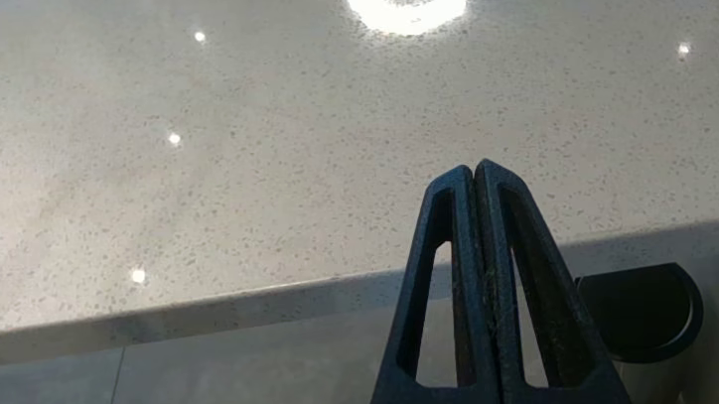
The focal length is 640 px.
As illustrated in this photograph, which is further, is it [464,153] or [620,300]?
[620,300]

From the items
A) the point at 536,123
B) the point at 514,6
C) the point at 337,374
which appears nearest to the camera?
the point at 536,123

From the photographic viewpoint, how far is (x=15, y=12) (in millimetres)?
684

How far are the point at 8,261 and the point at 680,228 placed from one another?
16.90 inches

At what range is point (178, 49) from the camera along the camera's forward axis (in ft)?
1.906

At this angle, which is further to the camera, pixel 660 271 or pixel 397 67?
pixel 660 271

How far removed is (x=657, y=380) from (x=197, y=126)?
0.746 m

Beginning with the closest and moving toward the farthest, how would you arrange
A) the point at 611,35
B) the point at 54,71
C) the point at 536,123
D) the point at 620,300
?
1. the point at 536,123
2. the point at 611,35
3. the point at 54,71
4. the point at 620,300

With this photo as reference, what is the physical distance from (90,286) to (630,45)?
1.361 feet

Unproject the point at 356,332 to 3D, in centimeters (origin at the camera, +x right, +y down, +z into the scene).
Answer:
(-0.5, 26.4, 128.8)

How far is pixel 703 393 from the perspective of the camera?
0.962 m

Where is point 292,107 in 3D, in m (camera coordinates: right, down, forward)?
(-0.050, -0.071, 0.495)

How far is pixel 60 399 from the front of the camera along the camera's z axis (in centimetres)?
132.8

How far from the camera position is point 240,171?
45.8cm

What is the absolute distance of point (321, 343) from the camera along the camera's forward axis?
1.286m

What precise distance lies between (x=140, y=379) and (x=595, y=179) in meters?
1.158

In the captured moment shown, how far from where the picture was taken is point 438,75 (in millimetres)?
487

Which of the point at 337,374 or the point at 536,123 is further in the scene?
the point at 337,374

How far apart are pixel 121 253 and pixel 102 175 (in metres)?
0.084

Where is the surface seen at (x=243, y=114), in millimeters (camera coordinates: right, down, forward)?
(-87, -66, 501)

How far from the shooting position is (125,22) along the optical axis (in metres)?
0.630

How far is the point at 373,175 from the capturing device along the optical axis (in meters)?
0.430

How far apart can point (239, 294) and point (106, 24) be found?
0.374 metres
